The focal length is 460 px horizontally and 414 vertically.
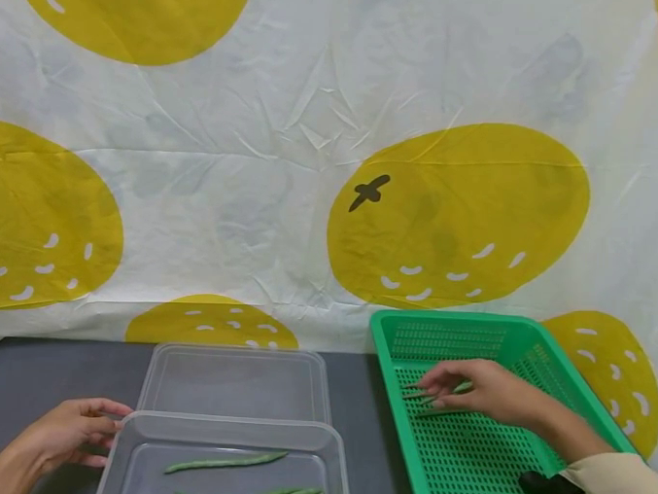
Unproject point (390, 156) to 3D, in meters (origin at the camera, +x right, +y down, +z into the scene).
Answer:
(0.071, -0.121, 0.594)

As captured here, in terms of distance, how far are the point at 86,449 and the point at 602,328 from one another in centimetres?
77.5

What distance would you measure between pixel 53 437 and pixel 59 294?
291mm

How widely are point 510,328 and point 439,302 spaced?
0.377 feet

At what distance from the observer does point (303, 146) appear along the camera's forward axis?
565 millimetres

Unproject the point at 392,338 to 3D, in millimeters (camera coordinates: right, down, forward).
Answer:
(99, 165, 763)

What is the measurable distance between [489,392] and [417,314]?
20.3cm

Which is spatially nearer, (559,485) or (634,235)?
(559,485)

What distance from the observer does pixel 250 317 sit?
2.423 feet

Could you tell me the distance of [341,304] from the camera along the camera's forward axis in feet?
2.40

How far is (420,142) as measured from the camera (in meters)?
0.58

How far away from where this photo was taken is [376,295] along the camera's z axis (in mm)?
745

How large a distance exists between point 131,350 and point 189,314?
132mm

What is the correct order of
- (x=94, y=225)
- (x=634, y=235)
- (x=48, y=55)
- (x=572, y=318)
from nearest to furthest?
(x=48, y=55)
(x=94, y=225)
(x=634, y=235)
(x=572, y=318)

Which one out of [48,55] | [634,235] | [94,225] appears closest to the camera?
[48,55]

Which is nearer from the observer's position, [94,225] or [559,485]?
[559,485]

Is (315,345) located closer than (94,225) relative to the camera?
No

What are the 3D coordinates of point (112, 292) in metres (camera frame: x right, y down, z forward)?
(-0.340, 0.079, 0.668)

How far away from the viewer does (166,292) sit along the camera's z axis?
0.68 meters

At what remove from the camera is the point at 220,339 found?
29.90 inches

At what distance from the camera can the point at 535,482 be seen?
1.693 feet

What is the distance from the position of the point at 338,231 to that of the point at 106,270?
0.35 m

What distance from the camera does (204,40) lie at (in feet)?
1.58
